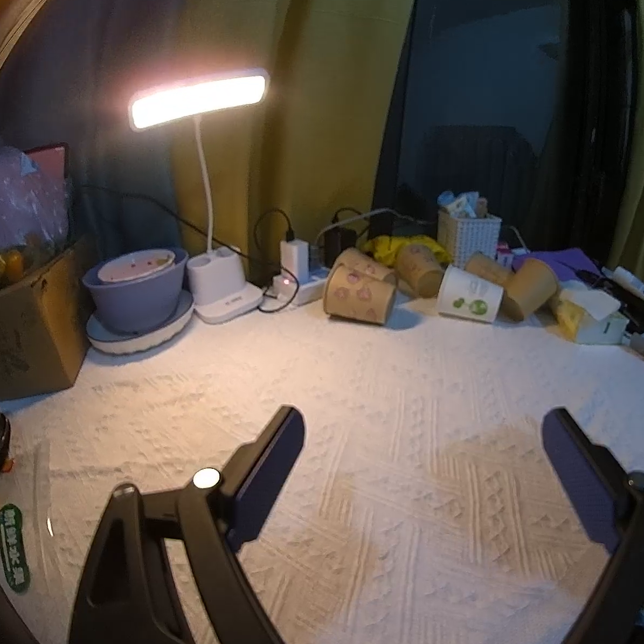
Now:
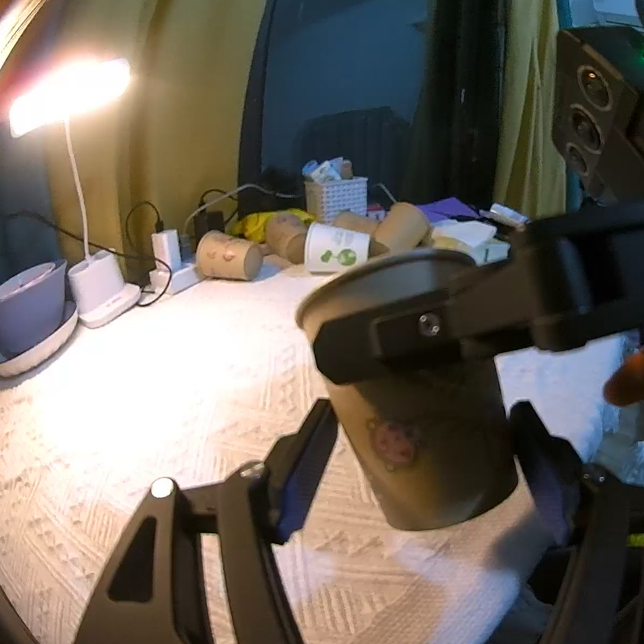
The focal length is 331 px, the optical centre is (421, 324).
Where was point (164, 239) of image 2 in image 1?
[293, 250]
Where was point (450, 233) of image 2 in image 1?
[577, 299]
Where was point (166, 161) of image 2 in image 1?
[302, 171]
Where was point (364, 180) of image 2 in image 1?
[498, 221]
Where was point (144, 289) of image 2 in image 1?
[266, 292]
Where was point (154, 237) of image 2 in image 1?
[283, 245]
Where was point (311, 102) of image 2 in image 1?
[449, 129]
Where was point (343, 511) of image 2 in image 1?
[454, 567]
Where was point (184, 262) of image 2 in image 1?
[311, 275]
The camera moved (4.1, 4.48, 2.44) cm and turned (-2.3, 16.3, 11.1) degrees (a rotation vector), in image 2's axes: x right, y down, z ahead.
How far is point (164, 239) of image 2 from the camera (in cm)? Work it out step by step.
In image 1: (293, 250)
Lens distortion: too large to triangulate
Depth by eye ≈ 34.8 cm
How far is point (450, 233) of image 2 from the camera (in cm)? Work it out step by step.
In image 1: (577, 299)
Lens distortion: too large to triangulate
Depth by eye ≈ 44.9 cm
